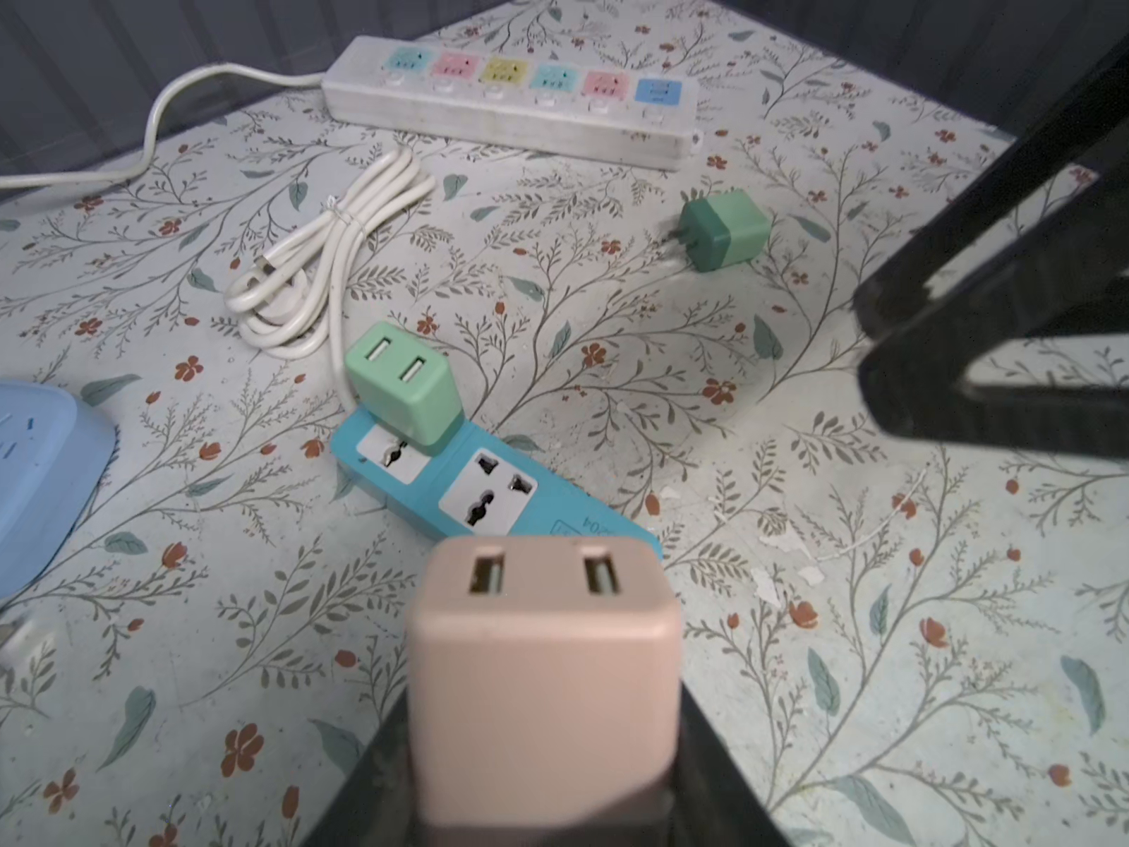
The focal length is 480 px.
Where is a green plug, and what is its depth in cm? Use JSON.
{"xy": [725, 227], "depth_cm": 30.2}
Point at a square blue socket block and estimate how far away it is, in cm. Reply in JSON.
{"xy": [660, 92], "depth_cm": 37.2}
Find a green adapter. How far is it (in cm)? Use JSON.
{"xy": [401, 377], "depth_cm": 19.1}
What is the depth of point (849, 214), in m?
0.35
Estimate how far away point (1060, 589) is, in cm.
22.1
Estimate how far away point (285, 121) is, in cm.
41.1
